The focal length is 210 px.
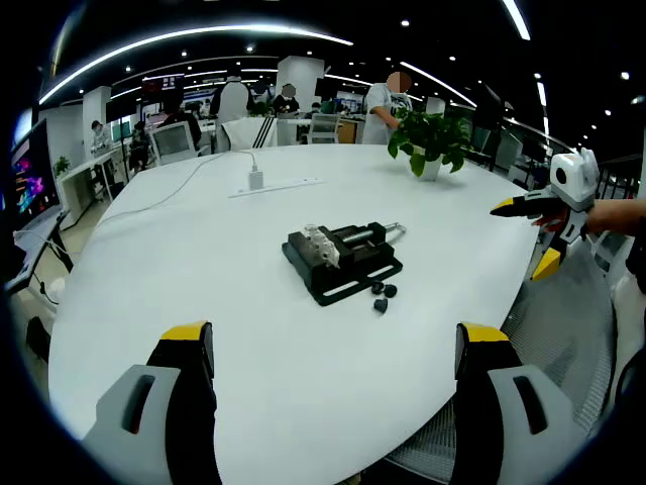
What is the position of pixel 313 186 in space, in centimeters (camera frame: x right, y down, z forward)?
(-4.8, -13.7, 59.8)

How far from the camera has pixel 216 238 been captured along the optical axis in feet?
1.153

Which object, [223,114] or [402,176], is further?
[223,114]

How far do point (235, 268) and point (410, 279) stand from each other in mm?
265

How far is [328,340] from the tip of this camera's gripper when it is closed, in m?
0.115

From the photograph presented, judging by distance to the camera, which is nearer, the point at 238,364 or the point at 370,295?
the point at 238,364

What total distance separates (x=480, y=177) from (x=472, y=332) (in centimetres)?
145.7

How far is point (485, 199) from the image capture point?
28.04 inches

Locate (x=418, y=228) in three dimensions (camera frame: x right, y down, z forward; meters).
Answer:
(0.193, -0.013, 0.441)

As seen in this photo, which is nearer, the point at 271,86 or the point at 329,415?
the point at 329,415

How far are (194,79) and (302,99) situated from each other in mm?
3331

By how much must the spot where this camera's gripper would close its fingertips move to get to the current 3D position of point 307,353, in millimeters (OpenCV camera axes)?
(-28, 66, 84)

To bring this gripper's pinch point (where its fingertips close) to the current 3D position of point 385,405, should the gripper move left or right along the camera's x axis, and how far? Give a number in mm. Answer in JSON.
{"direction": "right", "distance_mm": 49}

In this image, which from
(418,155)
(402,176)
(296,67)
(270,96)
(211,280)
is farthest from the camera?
(270,96)

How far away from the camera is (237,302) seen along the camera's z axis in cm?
24.4

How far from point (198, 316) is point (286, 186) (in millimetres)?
438

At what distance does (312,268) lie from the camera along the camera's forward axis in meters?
0.253

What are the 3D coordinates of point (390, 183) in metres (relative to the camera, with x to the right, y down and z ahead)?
(0.201, -0.172, 0.686)

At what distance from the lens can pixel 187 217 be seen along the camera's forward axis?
406mm

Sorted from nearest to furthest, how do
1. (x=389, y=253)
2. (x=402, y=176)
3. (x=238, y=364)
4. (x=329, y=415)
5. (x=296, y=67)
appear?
(x=329, y=415) → (x=238, y=364) → (x=389, y=253) → (x=402, y=176) → (x=296, y=67)

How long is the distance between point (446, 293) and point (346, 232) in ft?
0.623

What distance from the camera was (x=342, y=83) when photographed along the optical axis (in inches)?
197.23

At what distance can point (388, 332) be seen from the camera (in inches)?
8.89

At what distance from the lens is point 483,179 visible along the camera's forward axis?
1.092 metres

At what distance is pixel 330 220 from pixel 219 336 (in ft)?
1.011

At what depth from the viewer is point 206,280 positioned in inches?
10.48

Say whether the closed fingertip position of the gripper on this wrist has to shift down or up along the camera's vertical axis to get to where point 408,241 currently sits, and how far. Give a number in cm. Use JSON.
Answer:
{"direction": "up", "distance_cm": 4.4}
